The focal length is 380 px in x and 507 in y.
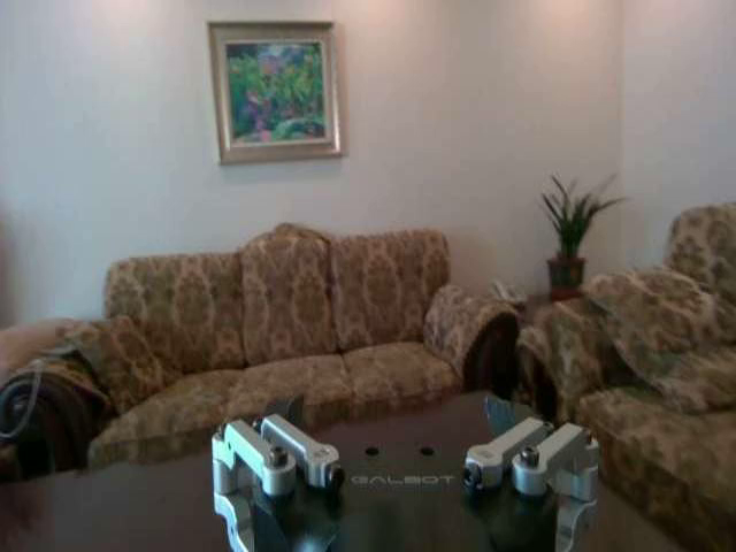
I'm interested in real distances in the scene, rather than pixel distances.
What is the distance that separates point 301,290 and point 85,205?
140.4 cm

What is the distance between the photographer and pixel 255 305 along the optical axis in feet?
7.271

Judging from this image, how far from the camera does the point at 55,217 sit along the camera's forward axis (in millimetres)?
2274

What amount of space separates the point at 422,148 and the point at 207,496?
2.162 metres

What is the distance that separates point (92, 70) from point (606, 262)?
3674 mm

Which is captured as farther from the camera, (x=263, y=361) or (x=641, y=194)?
(x=641, y=194)

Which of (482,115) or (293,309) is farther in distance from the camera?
(482,115)

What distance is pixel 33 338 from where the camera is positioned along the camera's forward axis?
191.8cm

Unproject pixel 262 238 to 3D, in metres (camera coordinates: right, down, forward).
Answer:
(-0.674, -0.206, 2.331)

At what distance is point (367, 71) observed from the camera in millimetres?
2552

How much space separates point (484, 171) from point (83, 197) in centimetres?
265.9

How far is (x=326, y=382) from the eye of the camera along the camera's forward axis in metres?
1.772

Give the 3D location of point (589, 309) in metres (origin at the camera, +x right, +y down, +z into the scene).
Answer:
(0.949, 0.089, 1.617)

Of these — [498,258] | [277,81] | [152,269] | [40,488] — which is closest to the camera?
[40,488]

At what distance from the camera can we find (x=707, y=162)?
234.6 cm

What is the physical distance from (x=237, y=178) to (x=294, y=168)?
1.235ft

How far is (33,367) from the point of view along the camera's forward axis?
1546mm

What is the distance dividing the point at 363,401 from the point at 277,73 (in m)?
1.704

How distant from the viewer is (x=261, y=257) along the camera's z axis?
7.406ft

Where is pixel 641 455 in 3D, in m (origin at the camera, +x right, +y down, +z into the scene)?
(0.852, 0.410, 1.169)

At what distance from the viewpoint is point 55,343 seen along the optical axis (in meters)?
1.915

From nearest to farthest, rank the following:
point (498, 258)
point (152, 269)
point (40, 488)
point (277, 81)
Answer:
point (40, 488) < point (152, 269) < point (277, 81) < point (498, 258)

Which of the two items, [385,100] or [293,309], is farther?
[385,100]
